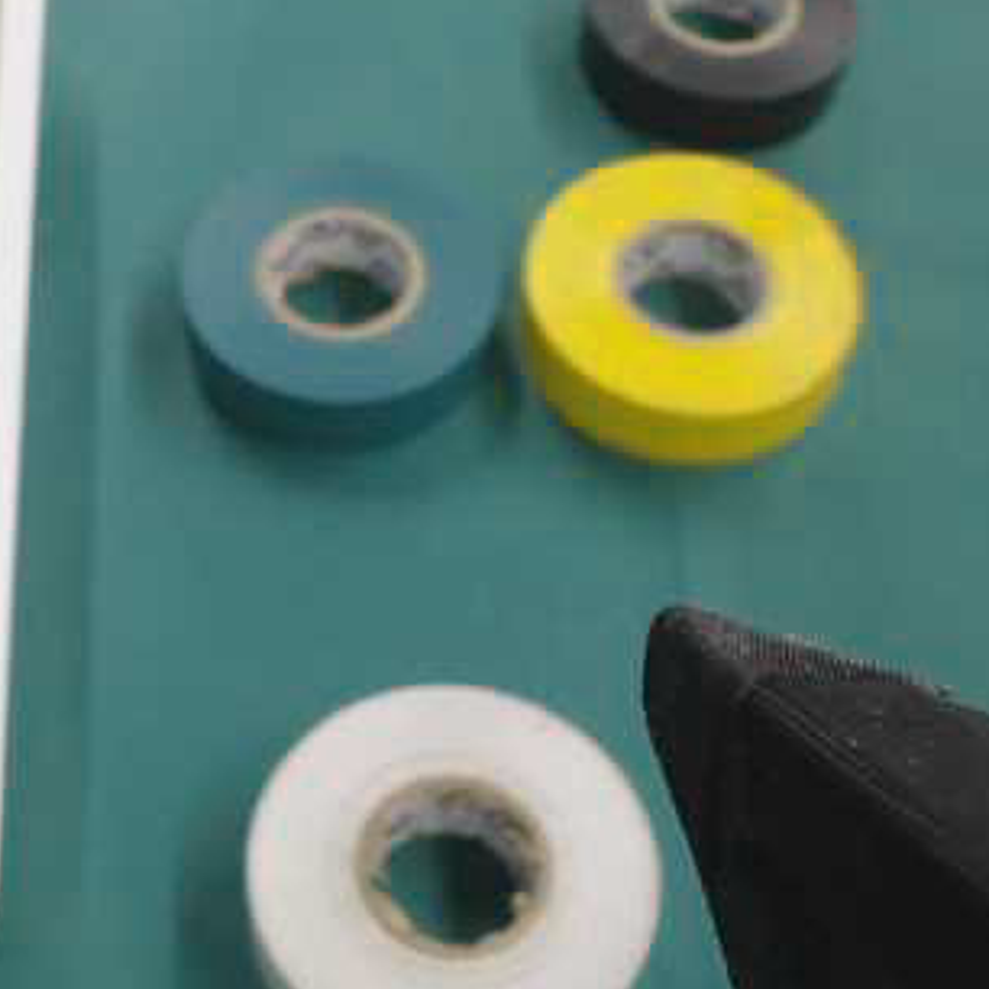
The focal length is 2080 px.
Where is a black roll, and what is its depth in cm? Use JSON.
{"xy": [722, 14], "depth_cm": 52.8}
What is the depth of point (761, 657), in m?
0.146
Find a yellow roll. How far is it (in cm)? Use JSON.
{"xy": [664, 389], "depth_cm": 45.0}
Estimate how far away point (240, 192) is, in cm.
48.0
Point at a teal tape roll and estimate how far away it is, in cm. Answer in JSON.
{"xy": [292, 370], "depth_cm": 45.1}
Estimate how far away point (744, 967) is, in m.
0.146
